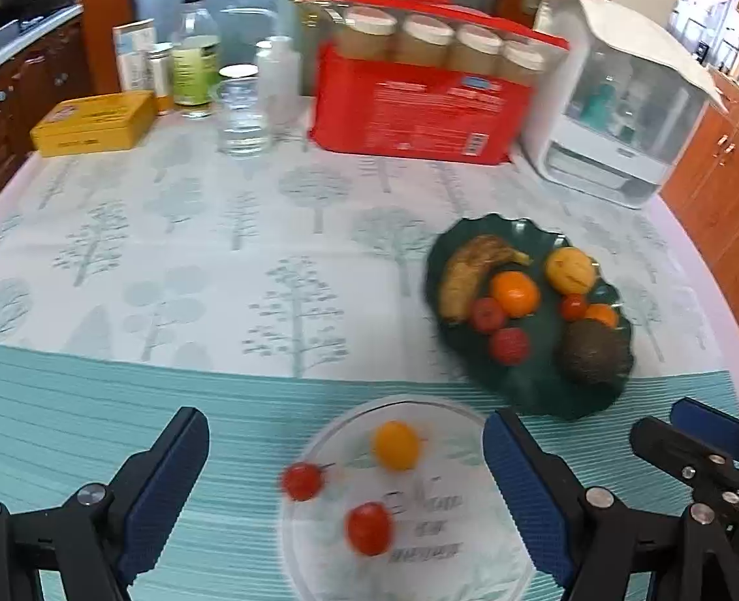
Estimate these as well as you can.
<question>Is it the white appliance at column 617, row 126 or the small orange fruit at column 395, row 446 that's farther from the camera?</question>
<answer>The white appliance.</answer>
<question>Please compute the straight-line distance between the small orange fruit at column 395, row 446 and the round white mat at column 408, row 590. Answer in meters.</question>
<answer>About 0.106 meters.</answer>
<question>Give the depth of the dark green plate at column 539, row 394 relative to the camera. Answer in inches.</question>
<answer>About 12.9 inches.</answer>
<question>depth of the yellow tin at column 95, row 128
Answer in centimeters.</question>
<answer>About 42.0 centimeters.</answer>
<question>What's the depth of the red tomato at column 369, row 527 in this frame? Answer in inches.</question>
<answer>About 8.9 inches.</answer>
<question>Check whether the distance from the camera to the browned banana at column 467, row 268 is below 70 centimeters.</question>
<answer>Yes.</answer>
